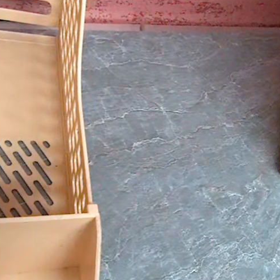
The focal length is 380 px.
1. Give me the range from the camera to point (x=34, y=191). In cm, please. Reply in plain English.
From the lens, point (x=34, y=191) is about 34.9 cm away.
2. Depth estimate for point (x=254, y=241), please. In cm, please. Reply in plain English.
The camera is separated from point (x=254, y=241) by 37.3 cm.
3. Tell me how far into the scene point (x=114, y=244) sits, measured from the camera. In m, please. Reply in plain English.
Point (x=114, y=244) appears at a camera distance of 0.339 m.
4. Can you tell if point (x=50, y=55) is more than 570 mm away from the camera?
Nope
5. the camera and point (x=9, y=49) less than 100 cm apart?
Yep
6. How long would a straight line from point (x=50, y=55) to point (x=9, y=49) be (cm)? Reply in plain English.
Measured point to point, point (x=50, y=55) and point (x=9, y=49) are 4.1 cm apart.
